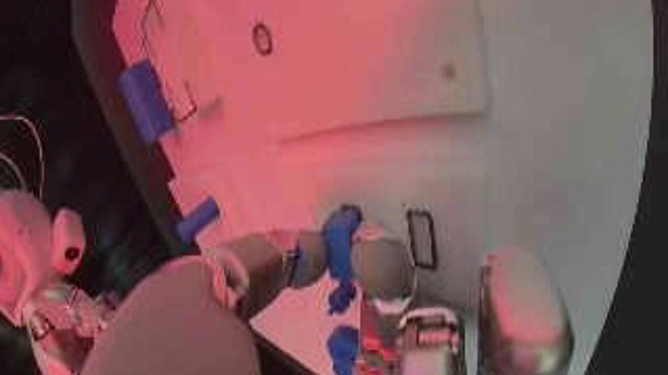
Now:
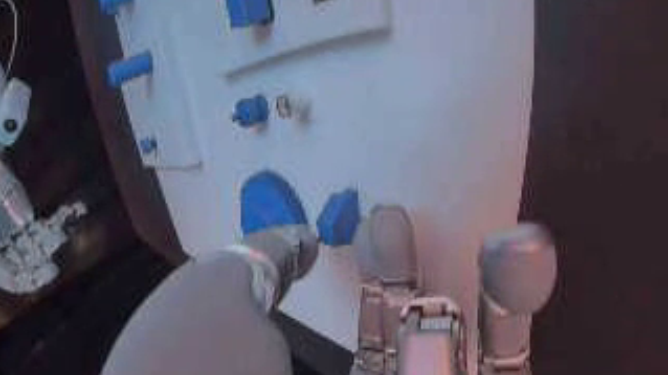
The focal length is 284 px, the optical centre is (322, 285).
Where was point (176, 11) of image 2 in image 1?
[239, 170]
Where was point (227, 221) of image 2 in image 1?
[308, 334]
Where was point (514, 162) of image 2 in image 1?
out of view
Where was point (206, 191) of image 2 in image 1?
[284, 309]
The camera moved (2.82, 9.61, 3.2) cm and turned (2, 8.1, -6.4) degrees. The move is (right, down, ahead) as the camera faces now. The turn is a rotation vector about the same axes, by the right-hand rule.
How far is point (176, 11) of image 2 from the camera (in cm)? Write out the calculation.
Same point in image 1: (239, 170)
Lens distortion: too large to triangulate
Depth by eye ≈ 15.9 cm
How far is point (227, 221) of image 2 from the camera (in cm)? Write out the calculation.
Same point in image 1: (308, 334)
Lens distortion: too large to triangulate
Depth by eye ≈ 25.6 cm
